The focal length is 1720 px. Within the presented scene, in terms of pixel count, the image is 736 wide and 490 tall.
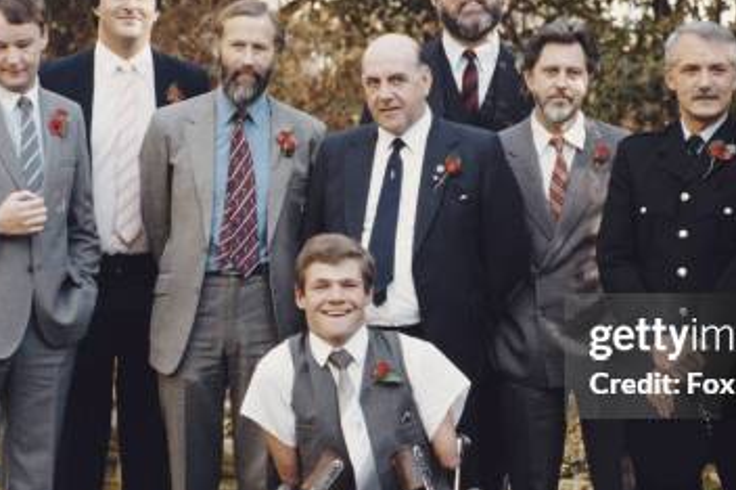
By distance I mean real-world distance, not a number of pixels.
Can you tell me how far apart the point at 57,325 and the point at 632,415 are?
174 centimetres

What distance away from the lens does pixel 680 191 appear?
488cm

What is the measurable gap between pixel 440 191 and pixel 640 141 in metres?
0.63

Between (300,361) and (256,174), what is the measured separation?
856mm

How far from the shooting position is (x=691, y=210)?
191 inches

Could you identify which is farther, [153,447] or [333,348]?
[153,447]

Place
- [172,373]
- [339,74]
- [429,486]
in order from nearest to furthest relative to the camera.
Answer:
[429,486] < [172,373] < [339,74]

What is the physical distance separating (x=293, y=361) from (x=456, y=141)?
3.02 feet

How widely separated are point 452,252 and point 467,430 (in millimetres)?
548

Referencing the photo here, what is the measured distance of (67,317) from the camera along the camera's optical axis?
526 cm

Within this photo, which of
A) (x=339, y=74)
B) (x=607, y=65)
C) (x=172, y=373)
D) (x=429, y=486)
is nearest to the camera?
(x=429, y=486)

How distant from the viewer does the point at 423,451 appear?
4.74 metres

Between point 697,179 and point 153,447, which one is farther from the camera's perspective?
point 153,447

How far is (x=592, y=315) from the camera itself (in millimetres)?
5275

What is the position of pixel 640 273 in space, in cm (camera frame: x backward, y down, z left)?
(-492, 8, -78)

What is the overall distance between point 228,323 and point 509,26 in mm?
8980

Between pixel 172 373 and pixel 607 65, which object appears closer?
pixel 172 373

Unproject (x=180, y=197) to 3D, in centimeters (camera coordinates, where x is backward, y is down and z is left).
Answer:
(-545, -15, 59)

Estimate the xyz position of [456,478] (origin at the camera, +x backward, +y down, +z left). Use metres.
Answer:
(-4.83, 0.65, -0.25)

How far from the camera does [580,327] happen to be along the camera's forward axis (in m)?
5.26

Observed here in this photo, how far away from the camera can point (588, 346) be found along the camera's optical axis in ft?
17.0

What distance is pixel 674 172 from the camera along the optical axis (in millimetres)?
4899

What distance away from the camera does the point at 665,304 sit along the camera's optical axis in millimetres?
4841
